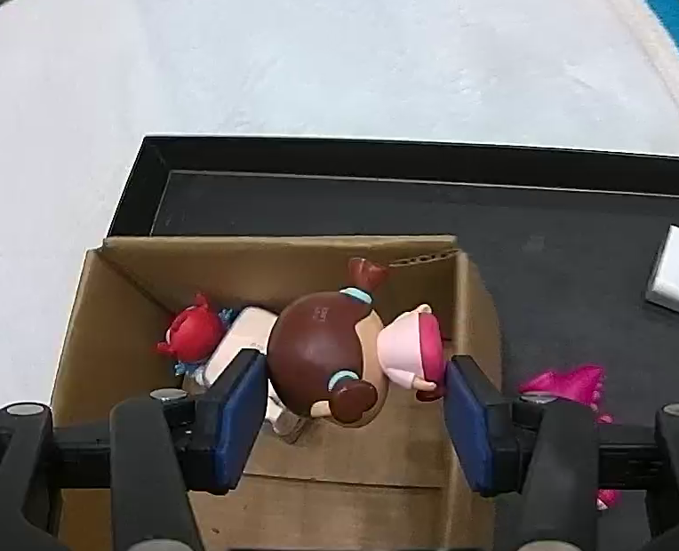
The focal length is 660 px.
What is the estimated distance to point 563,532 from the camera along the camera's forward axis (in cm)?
6.3

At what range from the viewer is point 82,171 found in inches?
15.87

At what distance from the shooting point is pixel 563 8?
0.377 meters

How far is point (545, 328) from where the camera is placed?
31.2 centimetres

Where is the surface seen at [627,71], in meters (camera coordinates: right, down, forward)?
(0.171, -0.119, 0.353)

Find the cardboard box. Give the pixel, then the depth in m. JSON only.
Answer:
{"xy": [481, 324], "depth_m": 0.234}

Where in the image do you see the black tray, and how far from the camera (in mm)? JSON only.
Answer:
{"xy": [561, 227], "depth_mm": 329}

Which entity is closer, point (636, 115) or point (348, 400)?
point (348, 400)

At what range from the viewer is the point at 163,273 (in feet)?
0.887

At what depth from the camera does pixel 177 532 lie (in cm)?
6.4

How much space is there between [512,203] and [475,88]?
8.0 centimetres

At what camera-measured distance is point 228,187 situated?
379 mm

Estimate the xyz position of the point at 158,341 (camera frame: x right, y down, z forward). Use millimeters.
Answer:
(-82, 31, 294)

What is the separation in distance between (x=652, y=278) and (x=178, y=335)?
0.725ft

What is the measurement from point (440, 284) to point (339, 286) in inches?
1.68

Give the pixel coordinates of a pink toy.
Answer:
(565,387)

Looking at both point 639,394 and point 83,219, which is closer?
point 639,394

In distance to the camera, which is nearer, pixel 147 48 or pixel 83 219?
pixel 83 219

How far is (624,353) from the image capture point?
0.300m

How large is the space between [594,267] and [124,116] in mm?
305

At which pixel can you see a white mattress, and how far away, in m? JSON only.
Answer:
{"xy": [294, 49], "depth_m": 0.408}
